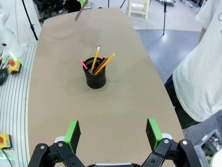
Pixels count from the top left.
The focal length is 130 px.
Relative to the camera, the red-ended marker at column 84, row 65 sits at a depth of 43.3 cm.
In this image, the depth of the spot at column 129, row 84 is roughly 52.1 cm.
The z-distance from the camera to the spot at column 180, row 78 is 61.0 cm.
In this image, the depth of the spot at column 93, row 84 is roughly 48.6 cm.
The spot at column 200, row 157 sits 98.3 cm from the camera.
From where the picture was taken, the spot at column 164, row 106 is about 47.5 cm away.
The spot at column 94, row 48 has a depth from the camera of 62.4 cm.
